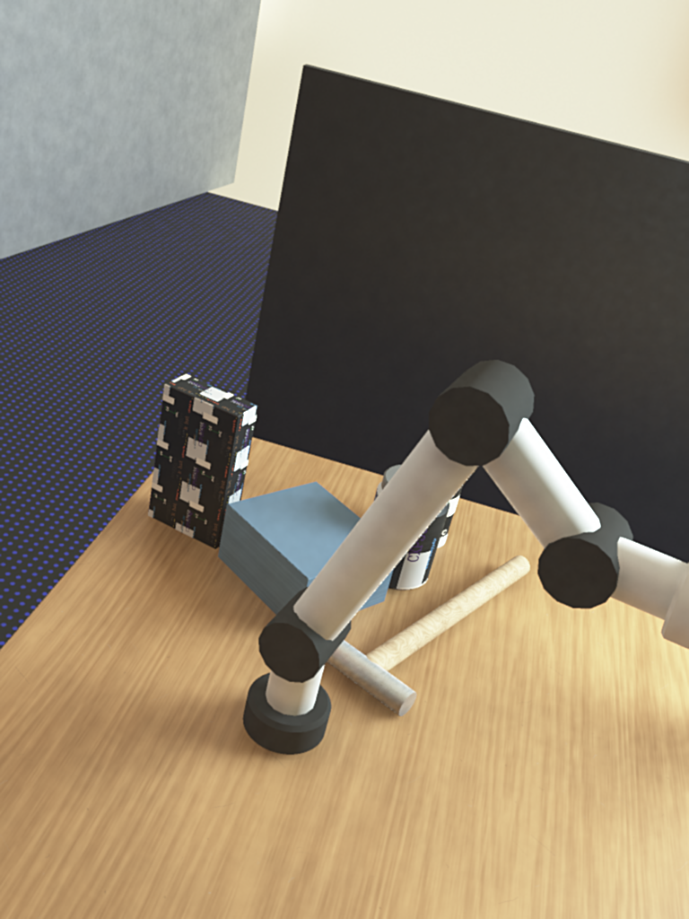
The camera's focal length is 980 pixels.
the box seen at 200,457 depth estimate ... 1059 millimeters.
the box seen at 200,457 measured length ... 176 millimeters.
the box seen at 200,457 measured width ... 102 millimeters.
